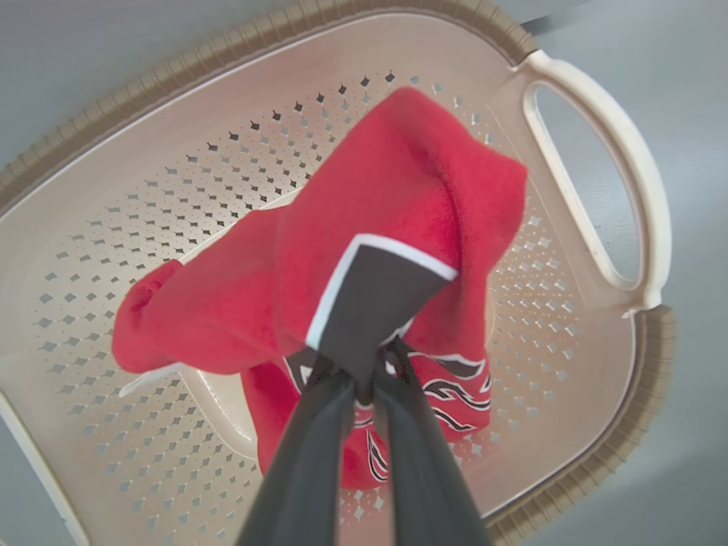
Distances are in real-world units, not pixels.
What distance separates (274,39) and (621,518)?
0.418 metres

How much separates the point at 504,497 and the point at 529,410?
0.048 meters

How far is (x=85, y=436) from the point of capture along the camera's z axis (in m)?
0.182

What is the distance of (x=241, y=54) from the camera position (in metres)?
0.139

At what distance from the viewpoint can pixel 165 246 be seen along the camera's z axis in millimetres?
236

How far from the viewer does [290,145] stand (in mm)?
208

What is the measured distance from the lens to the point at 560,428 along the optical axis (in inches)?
6.72

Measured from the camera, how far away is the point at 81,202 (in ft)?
0.538

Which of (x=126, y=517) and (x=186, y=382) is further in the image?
(x=186, y=382)

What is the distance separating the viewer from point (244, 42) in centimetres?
13.5

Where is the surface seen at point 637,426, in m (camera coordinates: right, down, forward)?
(0.117, 0.065, 0.149)

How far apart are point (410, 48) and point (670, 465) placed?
39.5 centimetres

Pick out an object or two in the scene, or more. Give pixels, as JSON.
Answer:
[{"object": "red jersey", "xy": [387, 189]}]

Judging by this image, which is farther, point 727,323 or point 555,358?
point 727,323

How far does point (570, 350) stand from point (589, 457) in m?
0.053

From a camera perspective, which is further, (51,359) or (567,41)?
(567,41)

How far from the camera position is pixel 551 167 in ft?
0.552

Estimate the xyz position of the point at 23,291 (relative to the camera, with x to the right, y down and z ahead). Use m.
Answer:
(-0.155, 0.008, 0.167)
